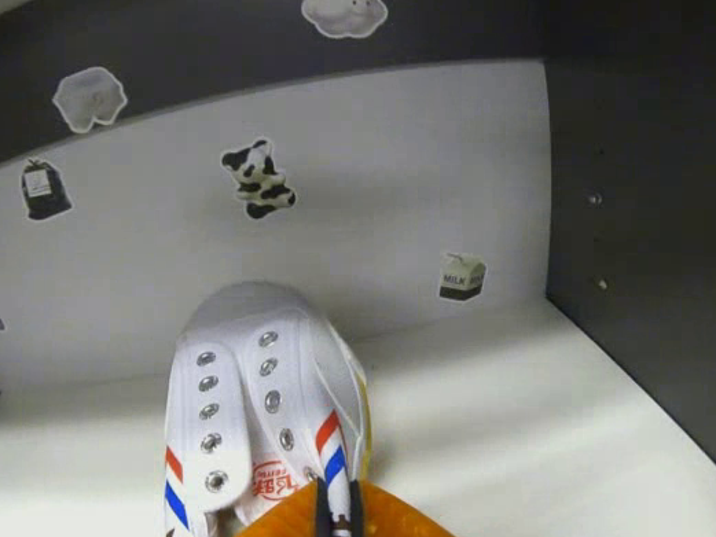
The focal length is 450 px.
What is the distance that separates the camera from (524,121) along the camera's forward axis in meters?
0.274

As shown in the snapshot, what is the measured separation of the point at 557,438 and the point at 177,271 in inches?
10.09

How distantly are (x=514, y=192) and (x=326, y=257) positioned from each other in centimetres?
14.2

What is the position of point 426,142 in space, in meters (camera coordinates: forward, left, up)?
(0.271, -0.045, 0.092)

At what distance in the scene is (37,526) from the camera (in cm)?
16.0

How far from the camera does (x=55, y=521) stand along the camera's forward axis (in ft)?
0.546

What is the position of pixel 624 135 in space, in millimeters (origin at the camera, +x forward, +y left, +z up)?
(200, -147, 83)

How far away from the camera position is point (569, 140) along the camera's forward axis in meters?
0.256

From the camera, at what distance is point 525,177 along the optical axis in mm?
292

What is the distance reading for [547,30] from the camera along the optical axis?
23.0 cm

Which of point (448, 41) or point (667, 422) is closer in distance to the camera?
point (667, 422)

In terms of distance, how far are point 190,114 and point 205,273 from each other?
4.66 inches

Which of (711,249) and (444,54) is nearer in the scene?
(711,249)

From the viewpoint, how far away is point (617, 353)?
248 mm

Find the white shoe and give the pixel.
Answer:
(256, 415)

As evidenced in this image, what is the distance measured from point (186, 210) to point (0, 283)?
0.558 ft

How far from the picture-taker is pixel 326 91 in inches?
9.68

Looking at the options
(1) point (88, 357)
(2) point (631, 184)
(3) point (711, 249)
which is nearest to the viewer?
(3) point (711, 249)
